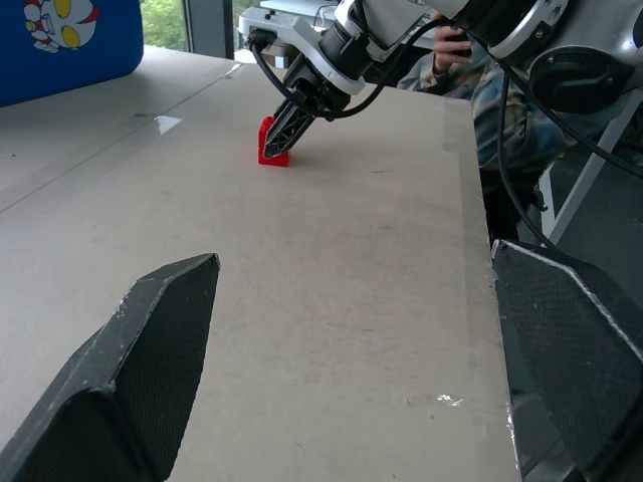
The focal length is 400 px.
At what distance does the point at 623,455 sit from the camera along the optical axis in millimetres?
62

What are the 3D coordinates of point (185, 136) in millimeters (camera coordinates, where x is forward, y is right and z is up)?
(438, -151, 118)

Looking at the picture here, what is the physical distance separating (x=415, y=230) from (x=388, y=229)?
2.3 cm

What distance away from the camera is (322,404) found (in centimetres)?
20.6

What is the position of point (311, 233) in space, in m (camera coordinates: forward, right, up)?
(0.319, -0.008, 0.007)

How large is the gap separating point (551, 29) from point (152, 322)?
346 mm

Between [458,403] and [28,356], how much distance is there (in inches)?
9.18

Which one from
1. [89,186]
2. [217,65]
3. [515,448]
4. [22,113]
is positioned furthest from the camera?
[217,65]

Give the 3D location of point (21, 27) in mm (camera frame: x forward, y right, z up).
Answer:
(419, -321, 230)

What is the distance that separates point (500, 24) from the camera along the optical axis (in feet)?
0.968

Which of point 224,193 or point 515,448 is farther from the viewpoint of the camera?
point 224,193

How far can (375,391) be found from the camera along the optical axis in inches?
8.44

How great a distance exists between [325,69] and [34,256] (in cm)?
26.2

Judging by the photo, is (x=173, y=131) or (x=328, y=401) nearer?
(x=328, y=401)

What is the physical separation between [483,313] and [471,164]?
9.05 inches

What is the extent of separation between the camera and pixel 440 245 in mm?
321

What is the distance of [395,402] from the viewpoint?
0.689ft

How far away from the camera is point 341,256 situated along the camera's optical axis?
29.9 centimetres

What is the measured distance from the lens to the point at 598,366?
64 mm

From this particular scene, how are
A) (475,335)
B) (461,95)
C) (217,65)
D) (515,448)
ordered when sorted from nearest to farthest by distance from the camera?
(515,448) → (475,335) → (217,65) → (461,95)

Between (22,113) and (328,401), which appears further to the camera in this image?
(22,113)

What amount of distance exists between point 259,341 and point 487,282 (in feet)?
0.561

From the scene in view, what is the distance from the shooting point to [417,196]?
0.378m
